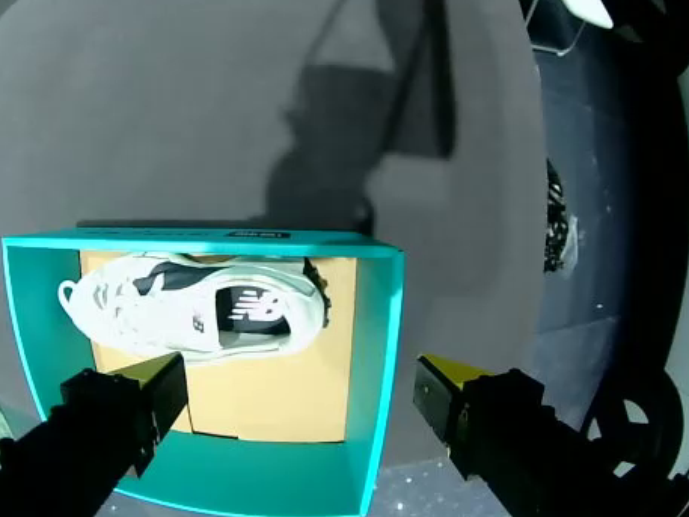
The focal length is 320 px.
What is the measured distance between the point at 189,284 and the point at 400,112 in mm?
296

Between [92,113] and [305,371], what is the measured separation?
43.8 centimetres

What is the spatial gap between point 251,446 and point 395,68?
0.522m

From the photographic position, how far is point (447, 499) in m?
1.277

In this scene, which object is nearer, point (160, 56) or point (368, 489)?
point (368, 489)

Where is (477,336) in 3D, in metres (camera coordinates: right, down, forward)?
(0.184, 0.109, 0.406)

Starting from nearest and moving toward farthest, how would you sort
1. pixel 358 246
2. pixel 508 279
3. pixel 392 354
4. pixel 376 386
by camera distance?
1. pixel 358 246
2. pixel 392 354
3. pixel 376 386
4. pixel 508 279

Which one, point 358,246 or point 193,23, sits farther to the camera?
point 193,23

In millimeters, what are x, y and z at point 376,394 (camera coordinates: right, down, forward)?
(30, 120, 263)

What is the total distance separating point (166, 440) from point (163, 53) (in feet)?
1.694

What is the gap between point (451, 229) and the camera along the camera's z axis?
37.6 cm

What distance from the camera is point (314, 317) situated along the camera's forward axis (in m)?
0.261

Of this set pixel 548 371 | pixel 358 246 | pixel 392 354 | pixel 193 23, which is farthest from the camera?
pixel 548 371

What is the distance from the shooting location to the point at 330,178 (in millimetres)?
347

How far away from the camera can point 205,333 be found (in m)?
0.244

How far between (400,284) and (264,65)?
28.9cm

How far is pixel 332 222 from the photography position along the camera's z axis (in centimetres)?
35.4

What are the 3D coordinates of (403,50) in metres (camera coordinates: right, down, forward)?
(0.080, -0.258, 0.334)

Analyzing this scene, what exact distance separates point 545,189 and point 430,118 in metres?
0.205

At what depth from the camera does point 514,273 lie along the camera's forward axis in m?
0.401

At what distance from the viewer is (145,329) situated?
251 millimetres

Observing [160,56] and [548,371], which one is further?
[548,371]

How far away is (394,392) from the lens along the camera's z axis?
39.8 cm
